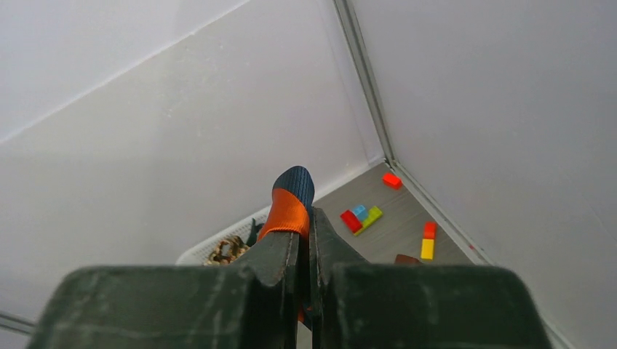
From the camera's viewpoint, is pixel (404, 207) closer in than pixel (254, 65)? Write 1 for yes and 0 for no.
0
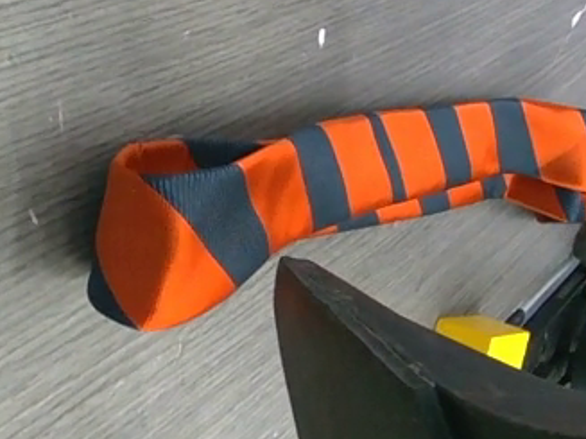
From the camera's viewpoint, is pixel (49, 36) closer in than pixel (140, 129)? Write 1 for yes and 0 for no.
1
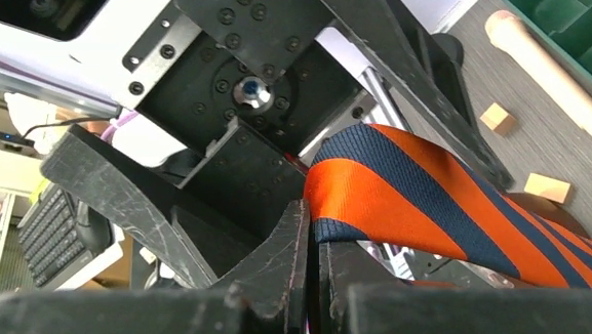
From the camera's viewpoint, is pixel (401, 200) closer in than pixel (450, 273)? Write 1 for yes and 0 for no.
1
